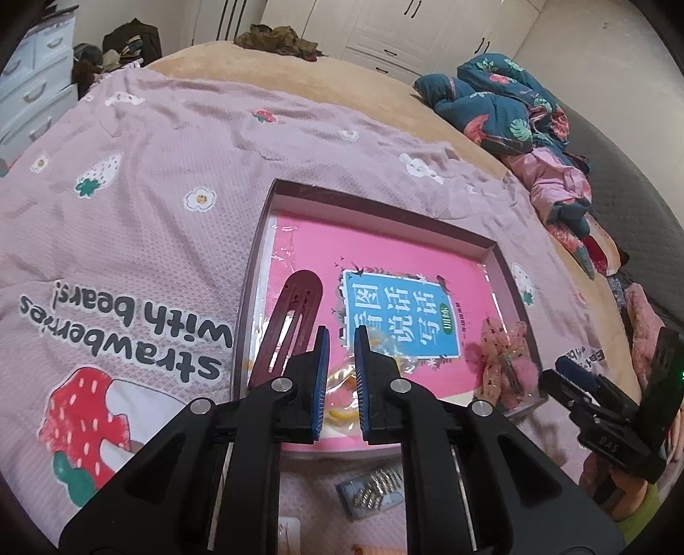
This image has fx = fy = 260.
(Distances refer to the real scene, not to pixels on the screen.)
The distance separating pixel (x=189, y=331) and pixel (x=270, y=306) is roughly 68 mm.
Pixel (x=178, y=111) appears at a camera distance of 300 mm.
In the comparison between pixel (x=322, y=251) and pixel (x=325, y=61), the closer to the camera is pixel (x=322, y=251).
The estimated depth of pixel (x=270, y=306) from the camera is 203 mm.
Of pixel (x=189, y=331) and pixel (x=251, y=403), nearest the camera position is pixel (x=251, y=403).
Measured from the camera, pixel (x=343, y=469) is 147 mm away.
